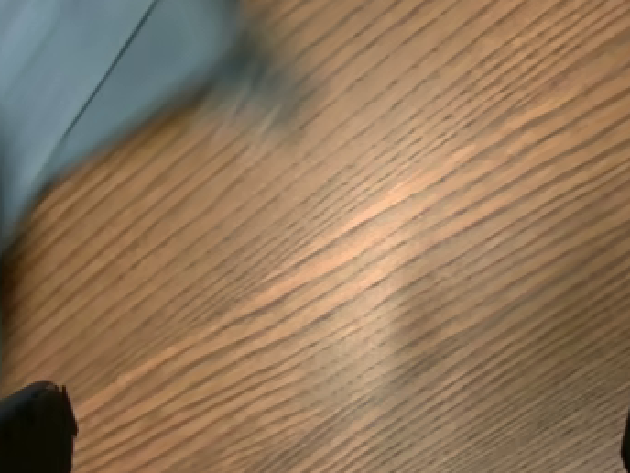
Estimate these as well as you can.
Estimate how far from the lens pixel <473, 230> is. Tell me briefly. Along the camera's viewing axis, pixel <473, 230> is 10.8 in out.
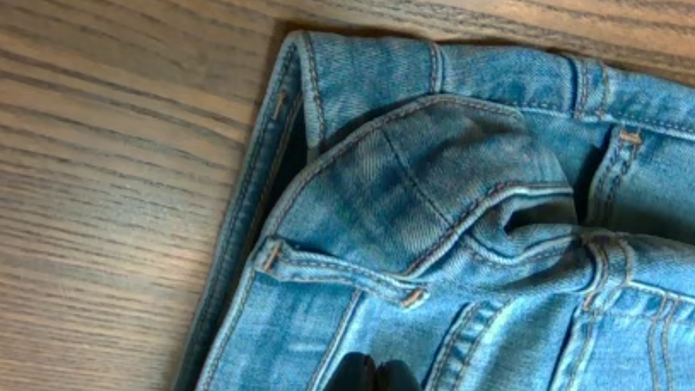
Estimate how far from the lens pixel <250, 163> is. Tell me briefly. Along the camera's viewing axis, pixel <250, 163> is 6.7 in out.
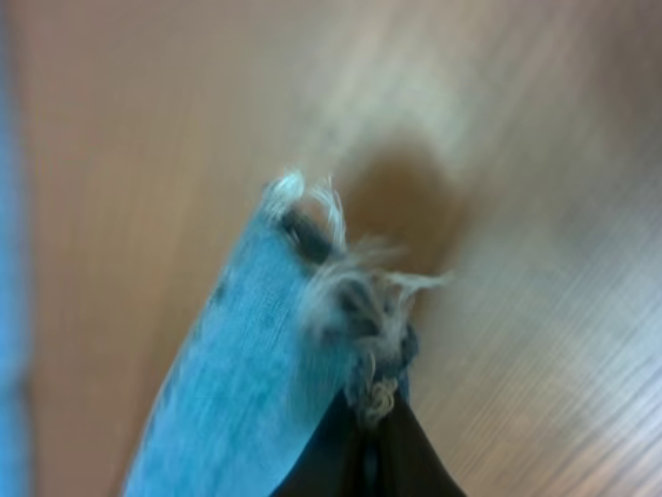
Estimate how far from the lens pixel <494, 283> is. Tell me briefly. Along the camera's viewing axis, pixel <494, 283> is 7.5 in out.
